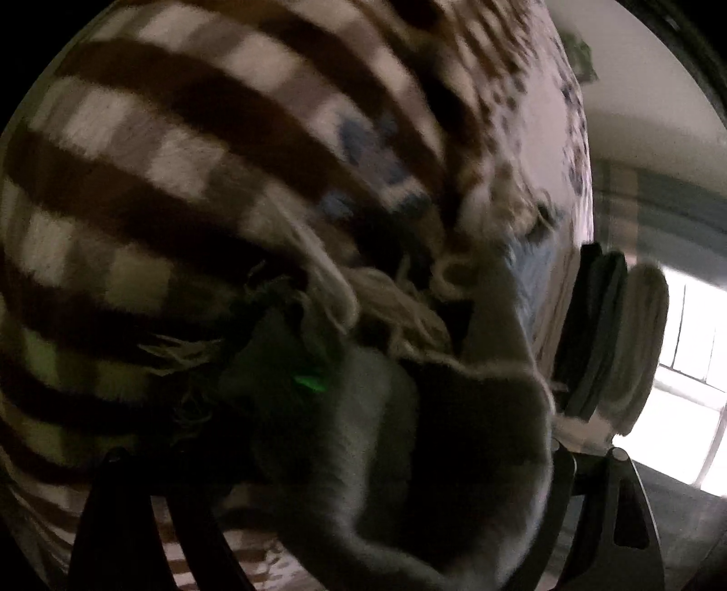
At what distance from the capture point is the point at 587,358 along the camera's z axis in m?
0.36

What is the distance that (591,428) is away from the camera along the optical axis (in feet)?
3.87

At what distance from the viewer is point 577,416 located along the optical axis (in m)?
0.35

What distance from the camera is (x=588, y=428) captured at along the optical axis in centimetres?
118.5

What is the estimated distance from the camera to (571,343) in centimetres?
39.9

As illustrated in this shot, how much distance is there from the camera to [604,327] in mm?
351

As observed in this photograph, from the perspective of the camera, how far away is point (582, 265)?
41.5cm

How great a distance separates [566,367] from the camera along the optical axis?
0.40 metres

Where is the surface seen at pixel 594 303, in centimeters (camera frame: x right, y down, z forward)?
(41.1, -0.9, 37.7)

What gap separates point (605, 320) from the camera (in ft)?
1.16
